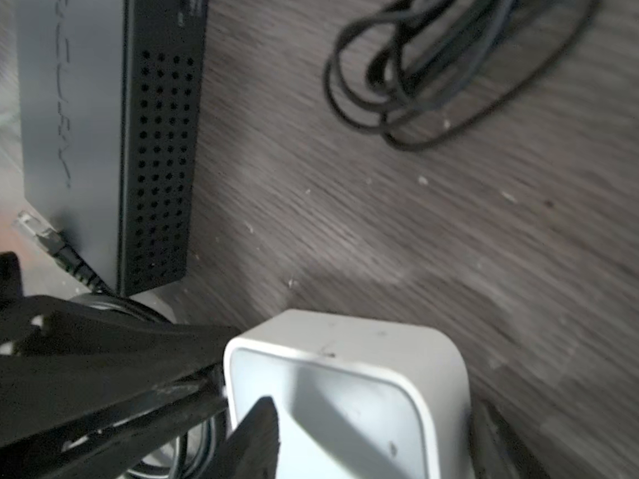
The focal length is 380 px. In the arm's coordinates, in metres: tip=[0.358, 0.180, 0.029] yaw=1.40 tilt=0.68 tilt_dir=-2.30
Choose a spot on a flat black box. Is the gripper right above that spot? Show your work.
Flat black box: pixel (91, 70)
Going straight down, the gripper lands at: (370, 418)
Offset right in the picture ≈ -0.111 m
Offset up in the picture ≈ 0.089 m
Picture right, in the arm's axes = (cos(yaw), sin(yaw)) = (cos(1.40), sin(1.40)) = (0.170, 0.985)
Picture up, in the arm's axes = (-sin(yaw), cos(yaw)) = (-0.985, 0.170)
Move = offset right × picture right + offset up × picture up = -0.111 × (0.170, 0.985) + 0.089 × (-0.985, 0.170) = (-0.107, -0.094) m
Target = tip + move = (0.358, 0.180) + (-0.107, -0.094) = (0.251, 0.086) m
Length of the move = √((-0.107)² + (-0.094)²) = 0.142 m
Lined up (within 0.02 m)? 0.142 ≥ 0.02, so no
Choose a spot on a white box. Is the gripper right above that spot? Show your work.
White box: pixel (353, 389)
Going straight down, the gripper lands at: (370, 418)
Offset right in the picture ≈ 0.000 m
Offset up in the picture ≈ 0.011 m
Picture right, in the arm's axes = (cos(yaw), sin(yaw)) = (cos(1.40), sin(1.40)) = (0.170, 0.985)
Picture up, in the arm's axes = (-sin(yaw), cos(yaw)) = (-0.985, 0.170)
Move = offset right × picture right + offset up × picture up = 0.000 × (0.170, 0.985) + 0.011 × (-0.985, 0.170) = (-0.011, 0.002) m
Target = tip + move = (0.358, 0.180) + (-0.011, 0.002) = (0.347, 0.182) m
Length of the move = √((-0.011)² + 0.002²) = 0.011 m
Lined up (within 0.02 m)? 0.011 < 0.02, so yes
